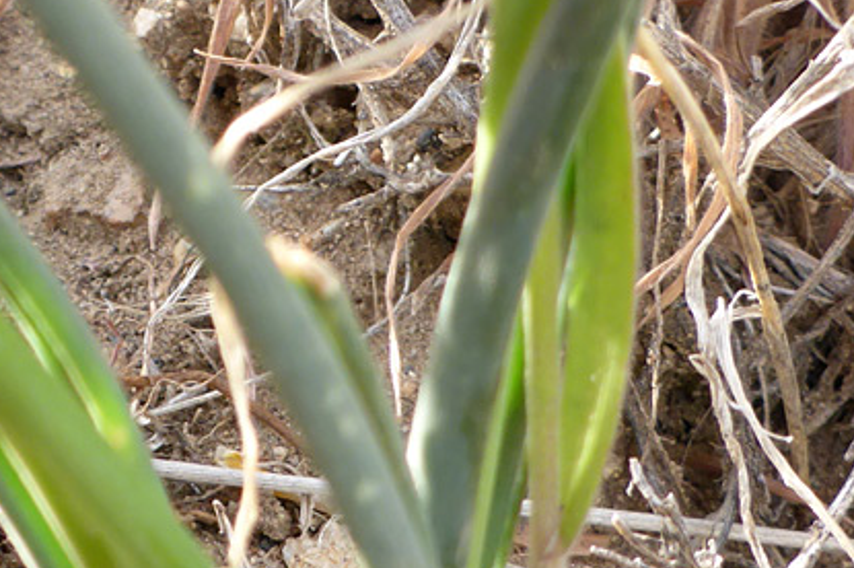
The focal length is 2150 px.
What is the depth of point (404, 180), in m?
0.374
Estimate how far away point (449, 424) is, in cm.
21.3
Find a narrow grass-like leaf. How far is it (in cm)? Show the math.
Location: (597, 297)
Endpoints: (568, 544), (618, 54)
Span in pixels = √((618 - 568)² + (544 - 54)²) = 493 px
True span ≈ 5.0 cm
Depth = focal length · true span / span in pixels = 2150 · 5.0 / 493 = 21.8 cm
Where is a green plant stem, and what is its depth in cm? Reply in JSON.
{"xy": [260, 320], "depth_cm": 18.2}
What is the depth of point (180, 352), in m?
0.377
